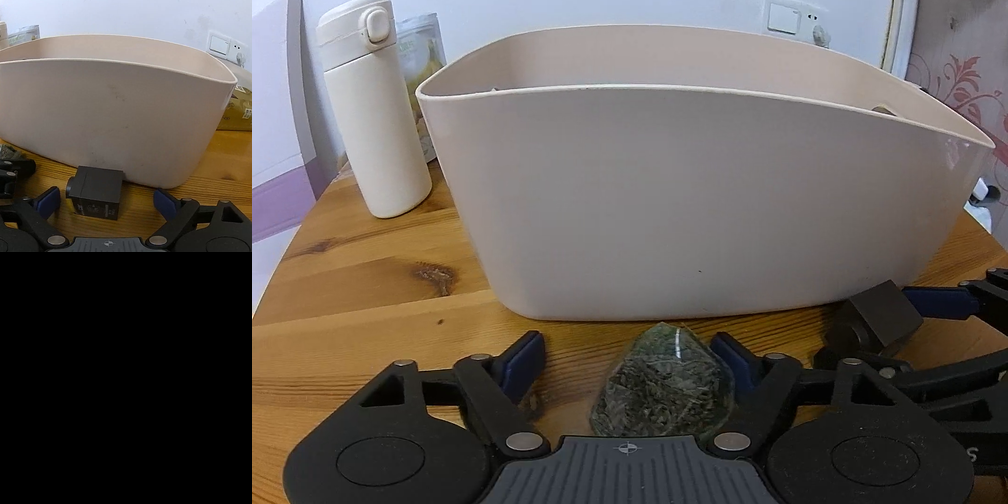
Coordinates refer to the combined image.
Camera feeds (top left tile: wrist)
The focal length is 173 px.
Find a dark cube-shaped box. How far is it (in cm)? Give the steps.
Location: (95, 193)
Edge pixels: (66, 188), (120, 195)
Size in the image = sqrt((120 - 66)^2 + (195 - 188)^2) = 54 px
Real size ≈ 4.2 cm
Depth = focal length * real size / size in the image = 173 * 4.2 / 54 = 13.5 cm
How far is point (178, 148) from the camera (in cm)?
10.9
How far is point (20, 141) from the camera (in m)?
0.178
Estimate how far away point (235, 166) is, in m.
0.187
